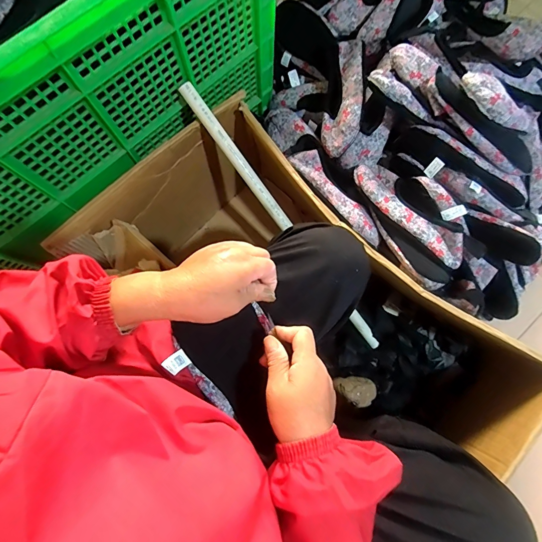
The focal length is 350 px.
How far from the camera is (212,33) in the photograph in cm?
55.7

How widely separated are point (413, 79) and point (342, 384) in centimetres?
61.8

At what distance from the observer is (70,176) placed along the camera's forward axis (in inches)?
22.43

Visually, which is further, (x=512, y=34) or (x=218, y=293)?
(x=512, y=34)

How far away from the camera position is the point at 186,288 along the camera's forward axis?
33.2 cm

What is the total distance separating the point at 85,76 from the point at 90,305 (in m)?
0.335

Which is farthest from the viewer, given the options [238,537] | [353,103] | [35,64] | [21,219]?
[353,103]

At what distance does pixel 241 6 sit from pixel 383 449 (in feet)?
2.155

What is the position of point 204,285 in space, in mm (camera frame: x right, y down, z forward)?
(-64, 14, 334)

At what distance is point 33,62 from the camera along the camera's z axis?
39.5 cm

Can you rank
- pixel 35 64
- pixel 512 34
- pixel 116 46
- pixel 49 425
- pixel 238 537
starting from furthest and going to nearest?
pixel 512 34
pixel 116 46
pixel 35 64
pixel 238 537
pixel 49 425

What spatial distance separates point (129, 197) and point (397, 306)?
598 mm

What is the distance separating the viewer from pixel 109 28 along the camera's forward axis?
0.429 m

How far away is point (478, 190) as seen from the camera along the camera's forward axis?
24.87 inches

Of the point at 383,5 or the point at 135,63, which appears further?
the point at 383,5

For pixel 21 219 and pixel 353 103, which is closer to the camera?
pixel 21 219

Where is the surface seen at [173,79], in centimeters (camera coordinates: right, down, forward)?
(-16.0, -31.4, 57.0)

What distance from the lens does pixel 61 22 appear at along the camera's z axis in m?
0.381

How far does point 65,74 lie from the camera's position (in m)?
0.441

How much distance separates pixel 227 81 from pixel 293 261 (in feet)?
1.458

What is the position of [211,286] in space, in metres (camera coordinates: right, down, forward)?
(-0.057, 0.015, 0.334)

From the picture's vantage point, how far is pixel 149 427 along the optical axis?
0.292 meters

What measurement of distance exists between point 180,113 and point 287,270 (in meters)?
0.406
